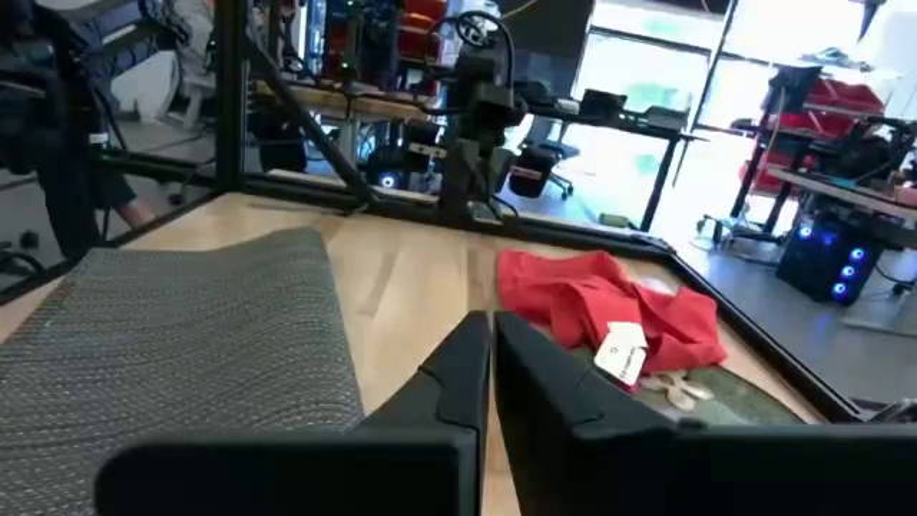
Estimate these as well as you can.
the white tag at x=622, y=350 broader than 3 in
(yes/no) No.
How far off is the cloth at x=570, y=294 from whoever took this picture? Approx. 18.6 in.
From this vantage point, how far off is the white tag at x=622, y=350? Approx. 16.1 in.
